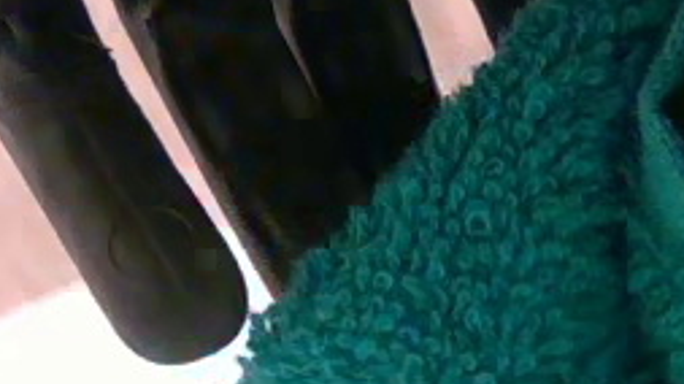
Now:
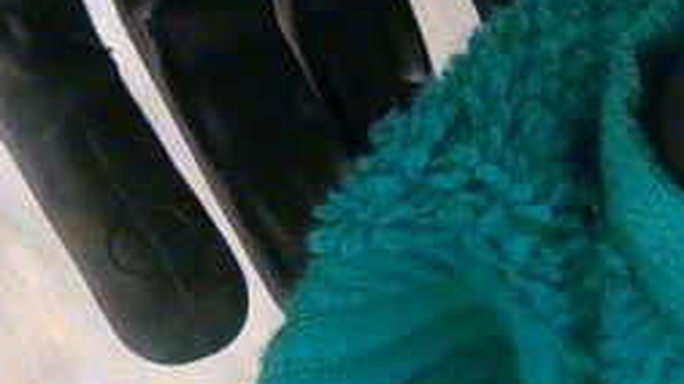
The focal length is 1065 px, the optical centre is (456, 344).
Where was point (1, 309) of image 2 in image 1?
out of view
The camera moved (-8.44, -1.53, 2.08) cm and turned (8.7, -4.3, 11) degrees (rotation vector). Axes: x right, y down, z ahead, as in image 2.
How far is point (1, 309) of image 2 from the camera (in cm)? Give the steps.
Same point in image 1: out of view, so can't triangulate
Depth by eye ≈ 59.1 cm
